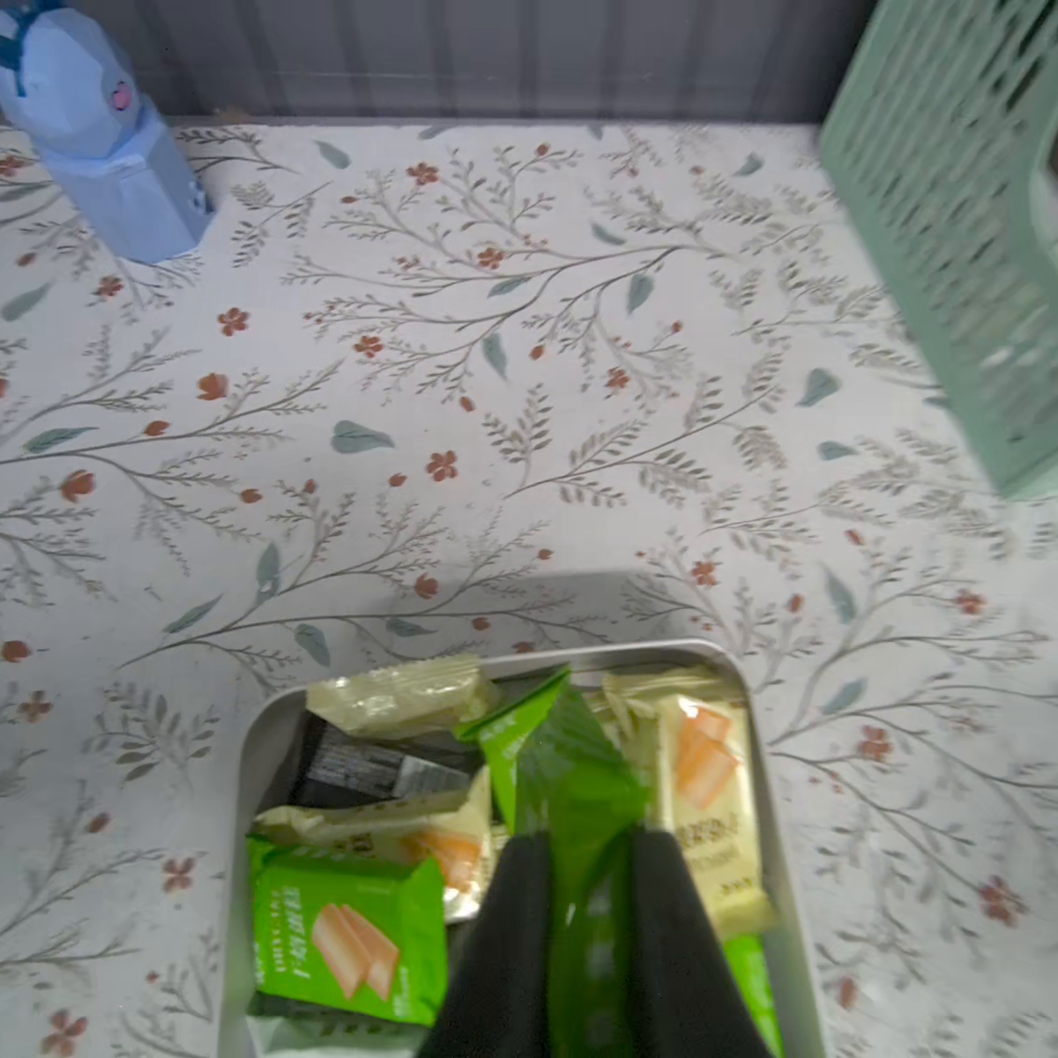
Guess how far the pale yellow packet located at (691, 699) is from the lens.
Options: 34 centimeters | 21 centimeters | 13 centimeters
21 centimeters
Tell me how far into the scene the green packet located at (350, 935) sits, measured from the camera.
Options: 7 centimeters | 19 centimeters | 12 centimeters | 30 centimeters
19 centimeters
How long is the green packet located at (350, 935) physically?
Options: 12 centimeters | 7 centimeters
7 centimeters
